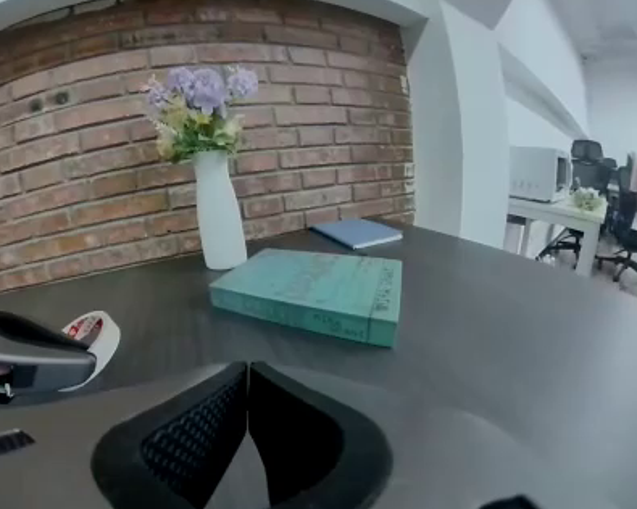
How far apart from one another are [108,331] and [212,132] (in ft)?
1.090

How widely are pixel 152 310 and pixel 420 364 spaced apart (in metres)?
0.374

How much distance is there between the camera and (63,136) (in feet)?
1.038

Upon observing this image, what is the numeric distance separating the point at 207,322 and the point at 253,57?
0.639 m

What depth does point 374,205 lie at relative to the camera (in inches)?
32.97

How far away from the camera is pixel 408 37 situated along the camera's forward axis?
703 mm

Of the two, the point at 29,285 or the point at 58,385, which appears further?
the point at 29,285

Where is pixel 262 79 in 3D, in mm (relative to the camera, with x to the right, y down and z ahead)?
(-124, -453, 531)

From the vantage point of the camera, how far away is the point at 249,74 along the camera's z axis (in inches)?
13.13

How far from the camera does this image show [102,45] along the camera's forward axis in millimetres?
299

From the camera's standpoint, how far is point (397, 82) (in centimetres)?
76.4

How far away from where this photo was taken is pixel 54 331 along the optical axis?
126 millimetres

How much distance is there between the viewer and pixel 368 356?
0.840 ft

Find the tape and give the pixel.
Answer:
(100, 340)

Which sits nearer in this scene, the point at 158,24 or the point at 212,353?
the point at 212,353

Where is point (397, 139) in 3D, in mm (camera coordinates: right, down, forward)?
(291, -395, 820)

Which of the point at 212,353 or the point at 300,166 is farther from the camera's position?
the point at 300,166

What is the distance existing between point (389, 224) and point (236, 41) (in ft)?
2.185
